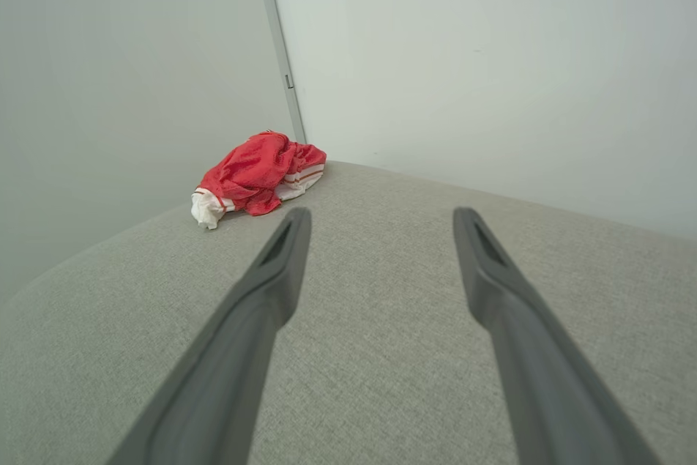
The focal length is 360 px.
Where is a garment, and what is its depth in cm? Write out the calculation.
Pixel: (258, 178)
Edges: (190, 212), (314, 145)
Size in pixels = √((314 − 190)² + (212 − 145)²) = 141 px
True size ≈ 19.3 cm
Distance from the camera = focal length × true size ÷ size in pixels = 360 × 19.3 ÷ 141 = 49.3 cm
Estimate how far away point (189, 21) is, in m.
0.754
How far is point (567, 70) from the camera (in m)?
0.521
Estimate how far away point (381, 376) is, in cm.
23.1
